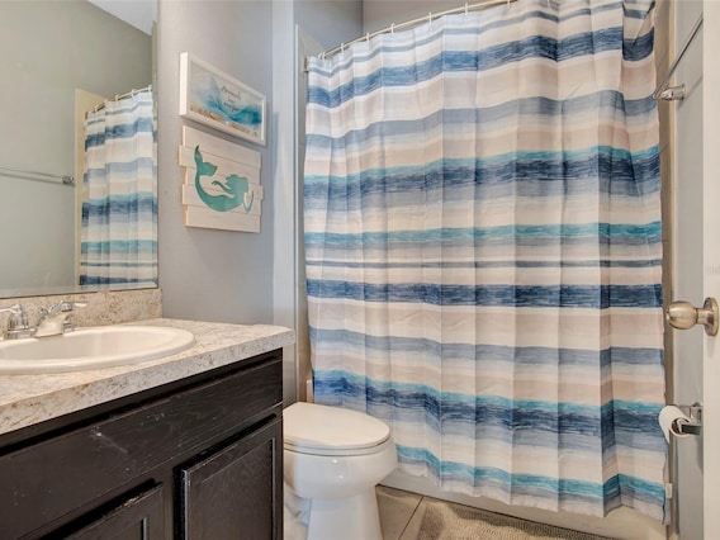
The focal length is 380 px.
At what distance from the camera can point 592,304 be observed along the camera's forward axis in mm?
1339

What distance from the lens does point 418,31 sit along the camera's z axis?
1.58 metres

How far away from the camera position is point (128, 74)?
3.82 feet

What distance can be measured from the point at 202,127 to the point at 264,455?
1.15 meters

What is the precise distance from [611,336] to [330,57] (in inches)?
66.1

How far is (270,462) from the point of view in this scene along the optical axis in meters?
0.93

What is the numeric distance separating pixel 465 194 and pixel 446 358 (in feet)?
2.11

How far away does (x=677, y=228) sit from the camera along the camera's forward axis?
134cm

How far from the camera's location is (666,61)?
1.45 metres

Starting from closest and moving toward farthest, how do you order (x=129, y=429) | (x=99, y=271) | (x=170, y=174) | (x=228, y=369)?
(x=129, y=429)
(x=228, y=369)
(x=99, y=271)
(x=170, y=174)

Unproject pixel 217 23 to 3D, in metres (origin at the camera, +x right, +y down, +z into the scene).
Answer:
(-0.55, -0.95, 1.45)

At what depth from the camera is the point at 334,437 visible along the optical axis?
4.20ft

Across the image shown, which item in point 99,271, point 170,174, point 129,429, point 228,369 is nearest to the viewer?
point 129,429

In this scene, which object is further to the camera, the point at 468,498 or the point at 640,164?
the point at 468,498

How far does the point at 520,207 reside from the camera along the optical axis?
1426mm

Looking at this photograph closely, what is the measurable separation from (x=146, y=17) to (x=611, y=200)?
65.7 inches

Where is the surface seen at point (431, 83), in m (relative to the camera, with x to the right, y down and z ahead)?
(0.28, -0.74, 1.54)

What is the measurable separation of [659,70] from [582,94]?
1.29ft

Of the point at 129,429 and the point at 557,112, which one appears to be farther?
the point at 557,112

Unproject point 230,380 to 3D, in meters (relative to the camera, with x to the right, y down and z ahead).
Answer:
(-0.28, 0.24, 0.81)

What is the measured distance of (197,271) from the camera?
1383mm

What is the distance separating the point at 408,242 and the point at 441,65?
70cm

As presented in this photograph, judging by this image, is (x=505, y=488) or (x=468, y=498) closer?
(x=505, y=488)
